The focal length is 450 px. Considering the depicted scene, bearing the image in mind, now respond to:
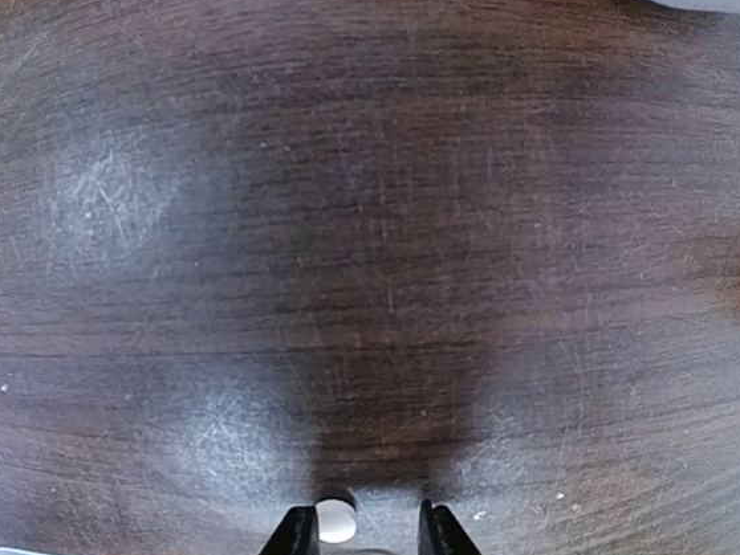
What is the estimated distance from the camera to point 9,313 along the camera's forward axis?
3.42 inches

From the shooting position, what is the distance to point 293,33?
76 mm

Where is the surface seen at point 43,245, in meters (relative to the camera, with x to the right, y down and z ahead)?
(-0.074, -0.008, 0.083)

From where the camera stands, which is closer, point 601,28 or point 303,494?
point 601,28

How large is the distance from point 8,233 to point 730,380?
0.621 ft

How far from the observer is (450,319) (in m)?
0.089

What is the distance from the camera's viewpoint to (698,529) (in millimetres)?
107

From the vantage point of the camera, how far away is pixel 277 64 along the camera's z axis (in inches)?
3.04

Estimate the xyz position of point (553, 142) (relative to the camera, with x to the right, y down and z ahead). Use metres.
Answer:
(0.036, -0.027, 0.081)

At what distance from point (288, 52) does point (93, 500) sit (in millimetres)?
124

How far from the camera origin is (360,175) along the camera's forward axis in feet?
0.269

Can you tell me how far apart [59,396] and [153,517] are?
0.134 feet

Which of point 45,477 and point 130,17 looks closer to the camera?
point 130,17

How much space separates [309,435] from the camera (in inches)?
3.69

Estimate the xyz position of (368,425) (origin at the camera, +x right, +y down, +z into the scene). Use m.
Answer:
(0.000, 0.032, 0.093)

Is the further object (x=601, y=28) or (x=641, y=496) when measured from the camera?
(x=641, y=496)

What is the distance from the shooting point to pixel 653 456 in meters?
0.098

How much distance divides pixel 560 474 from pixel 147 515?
109 millimetres

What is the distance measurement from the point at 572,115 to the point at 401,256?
0.148 feet

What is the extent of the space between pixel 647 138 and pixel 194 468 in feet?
0.419

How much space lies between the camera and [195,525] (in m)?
0.100
